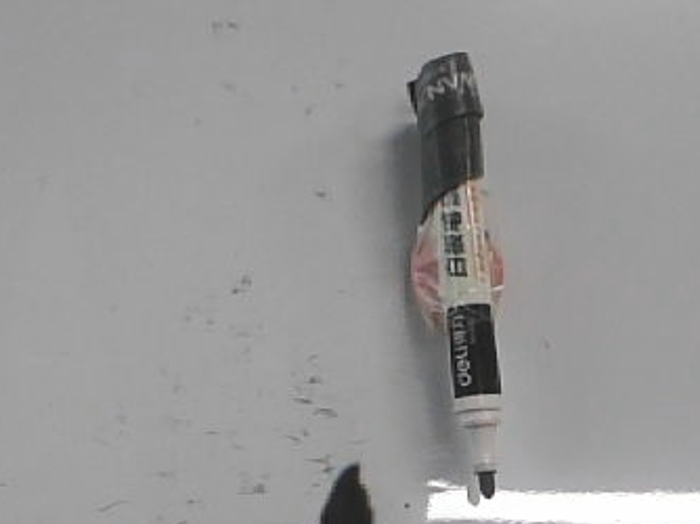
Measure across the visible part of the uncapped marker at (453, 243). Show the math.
Physical size ≈ 13.6 cm
Opposite edges: (430, 62), (486, 497)
Size in pixels = √((486 - 430)² + (497 - 62)²) = 439 px
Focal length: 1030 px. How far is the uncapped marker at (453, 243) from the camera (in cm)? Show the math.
Distance = focal length · physical size / size in pixels = 1030 · 13.6 / 439 = 31.9 cm
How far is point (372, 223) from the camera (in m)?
0.34
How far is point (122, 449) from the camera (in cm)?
33.5
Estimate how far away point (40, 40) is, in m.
0.36
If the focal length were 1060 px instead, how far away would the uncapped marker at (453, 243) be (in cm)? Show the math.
Distance = focal length · physical size / size in pixels = 1060 · 13.6 / 439 = 32.8 cm
